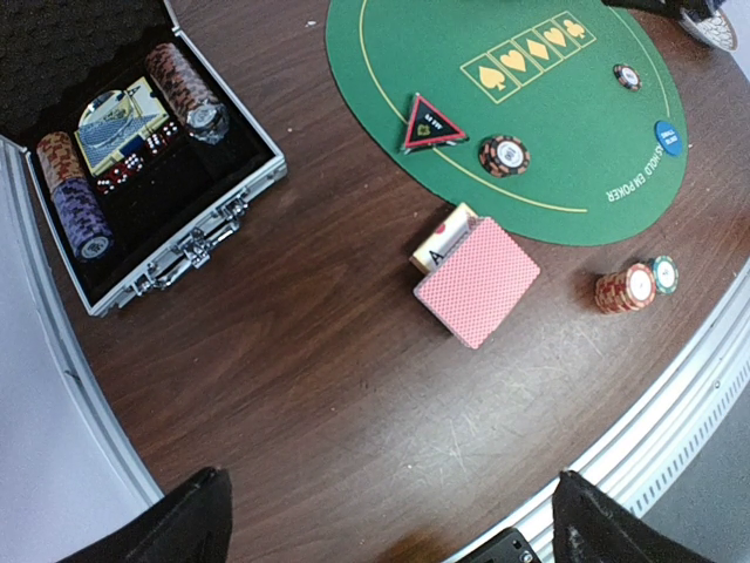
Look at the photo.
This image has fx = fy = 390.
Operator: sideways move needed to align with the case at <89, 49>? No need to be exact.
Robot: Left: 28 centimetres
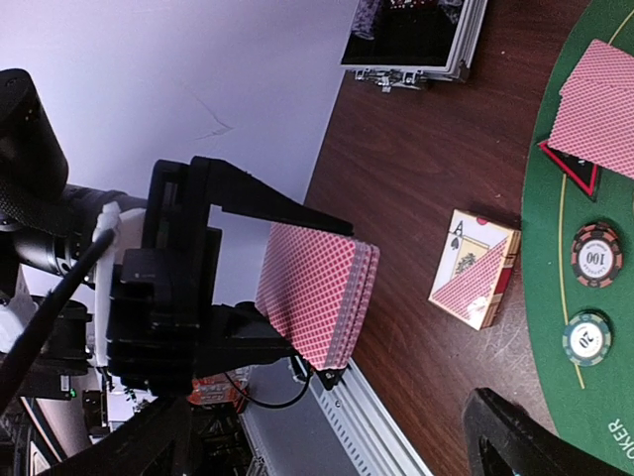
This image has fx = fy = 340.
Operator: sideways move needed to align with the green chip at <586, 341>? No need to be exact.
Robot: Right: 19 centimetres
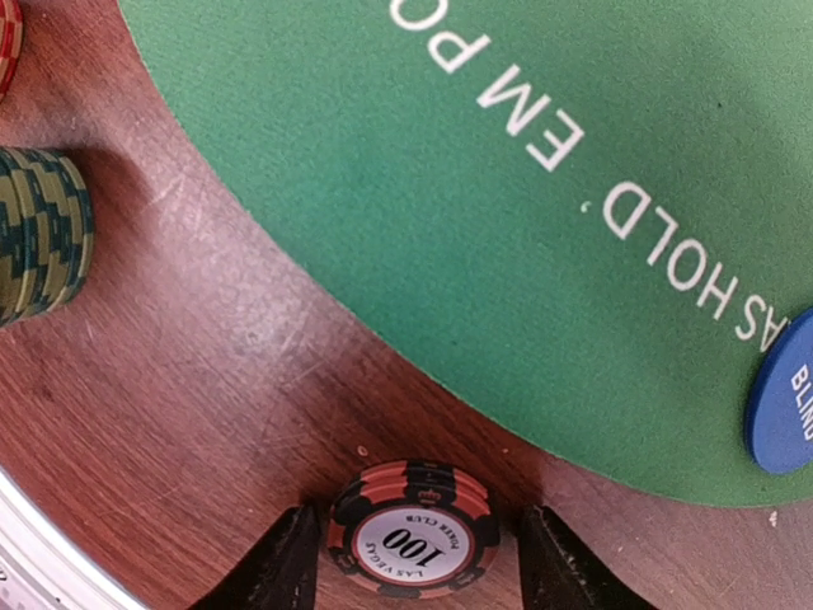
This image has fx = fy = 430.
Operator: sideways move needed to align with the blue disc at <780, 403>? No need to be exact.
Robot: Right: 9 centimetres
